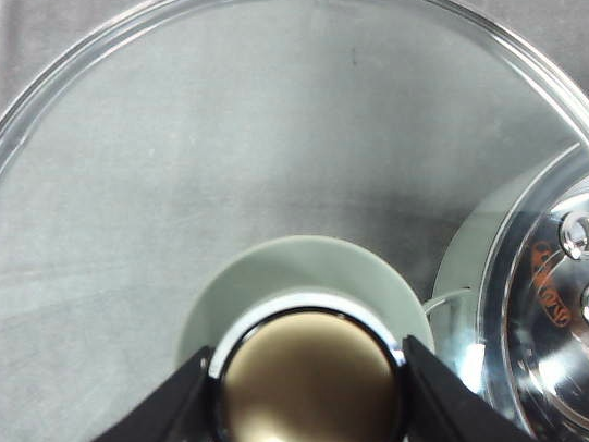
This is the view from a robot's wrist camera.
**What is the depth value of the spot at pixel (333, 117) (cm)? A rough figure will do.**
Looks like 42cm.

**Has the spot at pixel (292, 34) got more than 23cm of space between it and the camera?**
Yes.

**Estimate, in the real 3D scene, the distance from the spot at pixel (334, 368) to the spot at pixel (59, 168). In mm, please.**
Somewhere around 422mm.

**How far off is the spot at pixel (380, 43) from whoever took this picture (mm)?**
It's roughly 432mm from the lens.

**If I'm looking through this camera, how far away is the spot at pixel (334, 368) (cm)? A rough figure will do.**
9cm or so.

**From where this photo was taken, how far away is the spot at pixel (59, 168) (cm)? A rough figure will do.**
45cm, roughly.

